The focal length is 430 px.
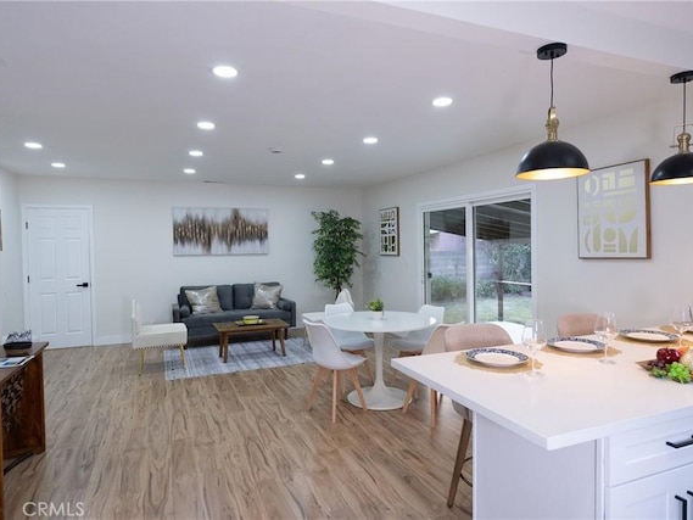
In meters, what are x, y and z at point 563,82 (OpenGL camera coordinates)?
(1.40, 1.15, -2.75)

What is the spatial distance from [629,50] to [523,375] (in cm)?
162

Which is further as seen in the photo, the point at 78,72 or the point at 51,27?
the point at 78,72

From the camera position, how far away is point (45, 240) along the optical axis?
594 cm

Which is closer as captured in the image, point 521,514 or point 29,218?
point 521,514

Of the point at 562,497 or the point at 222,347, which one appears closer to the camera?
the point at 562,497

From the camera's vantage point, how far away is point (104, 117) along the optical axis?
334cm

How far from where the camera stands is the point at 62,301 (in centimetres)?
605

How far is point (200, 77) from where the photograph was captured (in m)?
2.59

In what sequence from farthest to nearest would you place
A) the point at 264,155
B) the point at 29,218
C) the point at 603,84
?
the point at 29,218 > the point at 264,155 > the point at 603,84

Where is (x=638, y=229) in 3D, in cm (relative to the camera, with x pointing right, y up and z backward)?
(226, 23, -330)

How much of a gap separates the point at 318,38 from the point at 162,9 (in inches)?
28.6

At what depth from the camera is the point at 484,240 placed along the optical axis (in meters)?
5.11

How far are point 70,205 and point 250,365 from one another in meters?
3.58

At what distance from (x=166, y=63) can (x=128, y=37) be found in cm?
31

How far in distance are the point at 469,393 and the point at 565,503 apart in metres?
0.44

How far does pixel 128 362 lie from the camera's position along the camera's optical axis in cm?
528

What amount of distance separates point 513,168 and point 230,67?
313 centimetres

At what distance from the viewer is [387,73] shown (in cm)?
259

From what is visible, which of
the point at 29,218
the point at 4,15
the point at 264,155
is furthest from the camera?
the point at 29,218

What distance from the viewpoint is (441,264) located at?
5.85 m

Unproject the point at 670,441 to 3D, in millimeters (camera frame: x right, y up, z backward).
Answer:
(1062, -595, -1402)

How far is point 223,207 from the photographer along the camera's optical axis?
6.88 m
